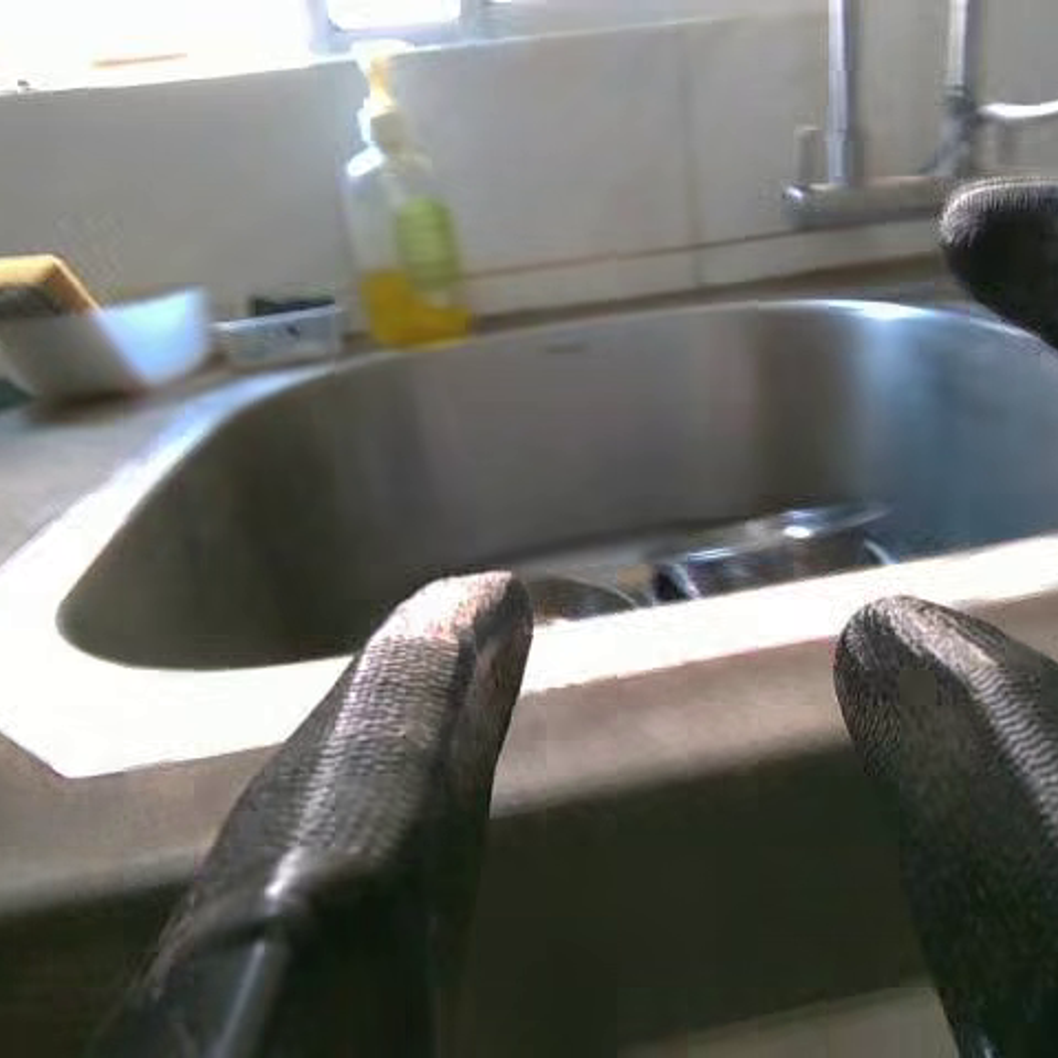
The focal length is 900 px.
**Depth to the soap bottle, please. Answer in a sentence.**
I'd estimate 59.8 cm.

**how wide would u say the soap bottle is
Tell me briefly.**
Probably around 6.7 cm.

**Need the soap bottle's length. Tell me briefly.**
Estimated 18.5 cm.

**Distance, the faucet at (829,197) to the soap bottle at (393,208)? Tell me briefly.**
Roughly 29.2 cm in a straight line.

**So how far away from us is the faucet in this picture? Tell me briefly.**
Roughly 59.7 cm from the viewpoint.

